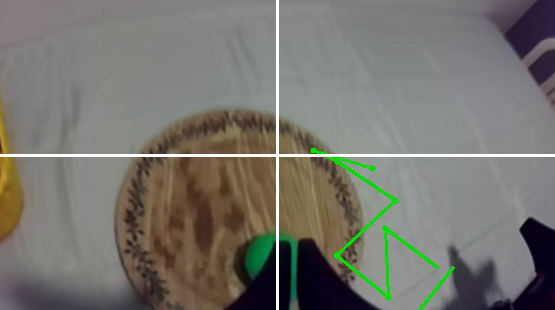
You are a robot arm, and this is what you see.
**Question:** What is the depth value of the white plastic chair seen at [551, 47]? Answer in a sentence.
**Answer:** The depth is 84.3 centimetres.

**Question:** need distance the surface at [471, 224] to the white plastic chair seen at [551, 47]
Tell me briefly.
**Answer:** Roughly 82.3 centimetres in a straight line.

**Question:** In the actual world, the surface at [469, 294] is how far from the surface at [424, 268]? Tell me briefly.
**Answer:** Somewhere around 10.3 centimetres.

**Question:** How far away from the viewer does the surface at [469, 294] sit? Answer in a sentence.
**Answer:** The surface at [469, 294] sits about 45.3 centimetres away.

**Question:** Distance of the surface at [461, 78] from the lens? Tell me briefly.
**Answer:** Somewhere near 69.9 centimetres.

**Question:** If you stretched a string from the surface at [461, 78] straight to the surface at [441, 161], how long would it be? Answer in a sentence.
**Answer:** It comes to 26.7 centimetres.

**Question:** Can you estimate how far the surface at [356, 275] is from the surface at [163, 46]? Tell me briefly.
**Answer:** About 46.5 centimetres, straight-line.

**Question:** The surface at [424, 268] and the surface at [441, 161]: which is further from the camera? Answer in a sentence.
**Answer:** The surface at [441, 161] lies farther out.

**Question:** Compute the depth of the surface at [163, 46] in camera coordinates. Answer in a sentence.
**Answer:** It's roughly 54.2 centimetres from the lens.

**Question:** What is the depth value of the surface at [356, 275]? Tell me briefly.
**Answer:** Estimated at 41.9 centimetres.

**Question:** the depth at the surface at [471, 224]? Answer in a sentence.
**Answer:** It's 51.7 centimetres away.

